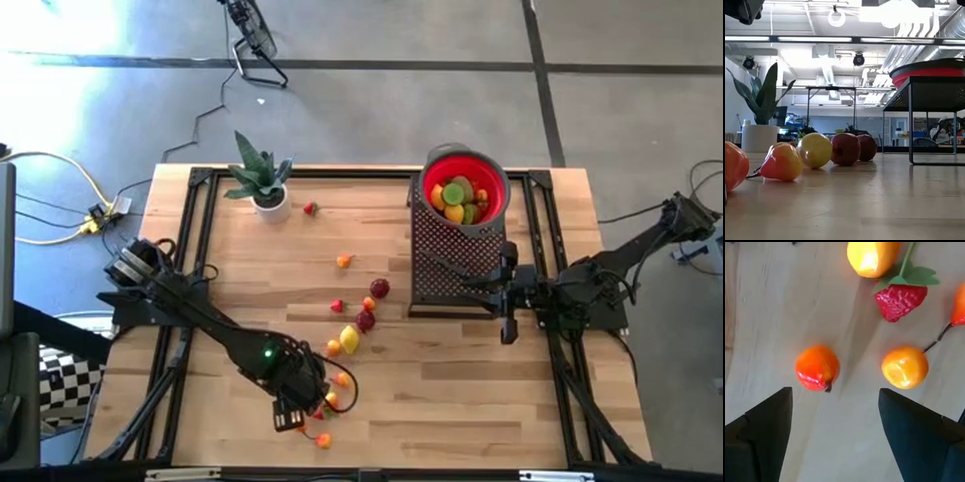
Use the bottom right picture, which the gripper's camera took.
<question>What's the grasp width for the orange fruit at (818, 367)? Answer in cm. Number only.</question>
<answer>3.1</answer>
